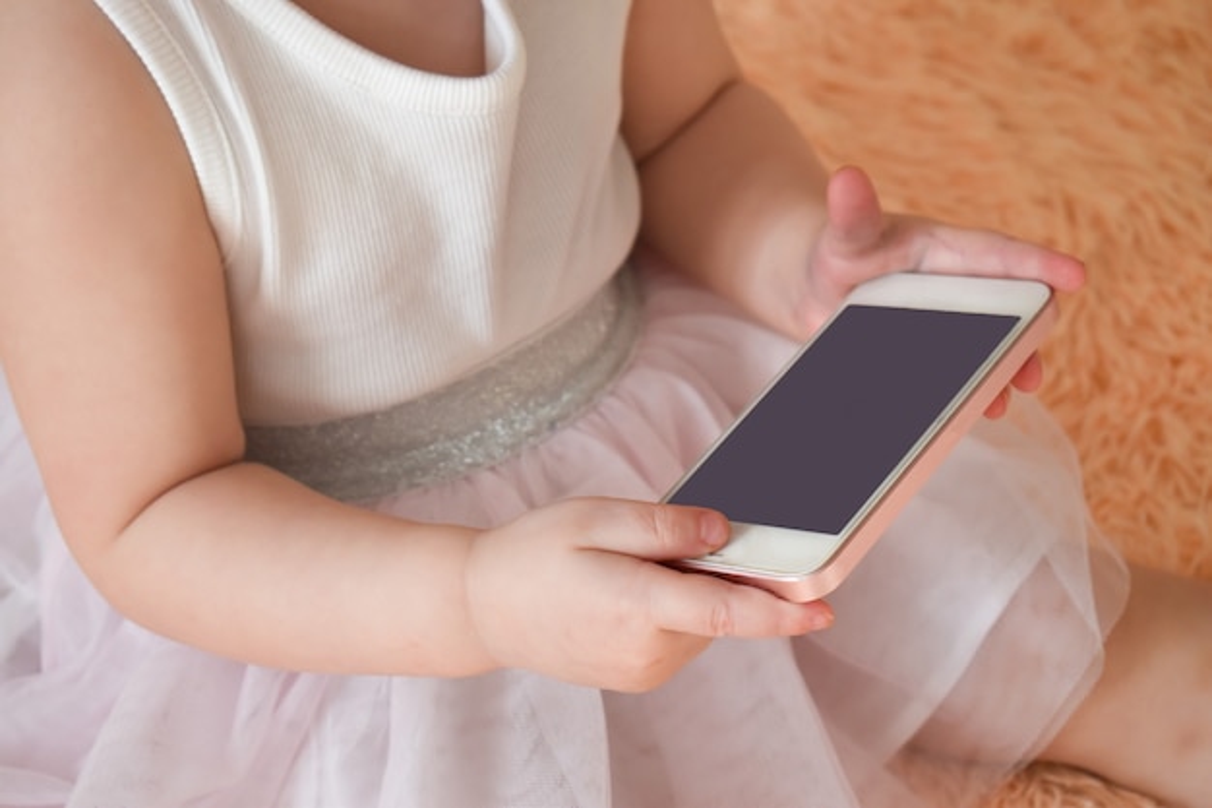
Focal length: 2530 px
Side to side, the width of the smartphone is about 2.0 inches.
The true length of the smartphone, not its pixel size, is 4.8 inches.
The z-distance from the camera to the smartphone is 28.3 inches.
